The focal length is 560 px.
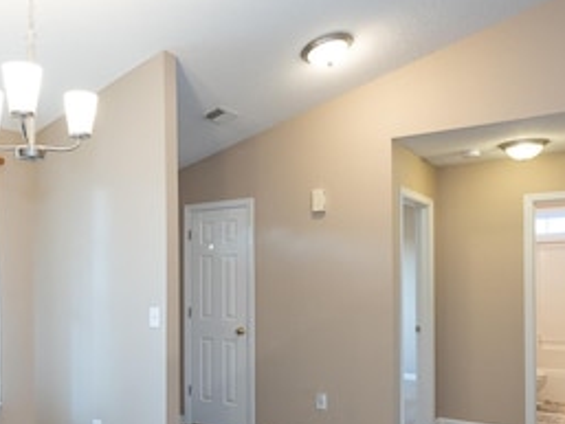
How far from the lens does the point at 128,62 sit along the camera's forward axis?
3520mm

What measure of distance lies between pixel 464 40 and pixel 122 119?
2476mm

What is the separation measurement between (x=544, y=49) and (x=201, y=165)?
2794 mm

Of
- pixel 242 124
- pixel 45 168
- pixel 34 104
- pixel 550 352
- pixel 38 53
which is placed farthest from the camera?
pixel 550 352

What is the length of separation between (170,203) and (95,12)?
115cm

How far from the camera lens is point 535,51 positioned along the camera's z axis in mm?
4266

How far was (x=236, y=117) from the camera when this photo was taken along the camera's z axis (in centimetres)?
471

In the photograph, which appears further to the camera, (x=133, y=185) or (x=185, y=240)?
(x=185, y=240)

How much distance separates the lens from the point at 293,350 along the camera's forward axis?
192 inches

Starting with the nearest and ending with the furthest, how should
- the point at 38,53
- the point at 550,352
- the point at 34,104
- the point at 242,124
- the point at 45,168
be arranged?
the point at 34,104
the point at 38,53
the point at 45,168
the point at 242,124
the point at 550,352

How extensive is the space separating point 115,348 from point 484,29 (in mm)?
3322

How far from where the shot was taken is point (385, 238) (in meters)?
4.57

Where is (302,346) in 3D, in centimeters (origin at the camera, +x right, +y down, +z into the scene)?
(12, 116, 484)

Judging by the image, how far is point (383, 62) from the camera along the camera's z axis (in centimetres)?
450

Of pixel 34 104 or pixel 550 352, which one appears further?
pixel 550 352

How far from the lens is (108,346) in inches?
139

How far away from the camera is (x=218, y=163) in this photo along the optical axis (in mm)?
5369

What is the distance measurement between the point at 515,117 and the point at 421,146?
78 cm

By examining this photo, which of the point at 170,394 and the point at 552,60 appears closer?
the point at 170,394

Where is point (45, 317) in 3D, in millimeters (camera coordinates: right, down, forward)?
(-1742, 767, 3799)

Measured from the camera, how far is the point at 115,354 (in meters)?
3.50

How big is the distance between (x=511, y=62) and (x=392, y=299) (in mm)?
1796

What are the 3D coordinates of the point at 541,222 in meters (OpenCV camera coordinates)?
(3.15, 0.21, 8.05)
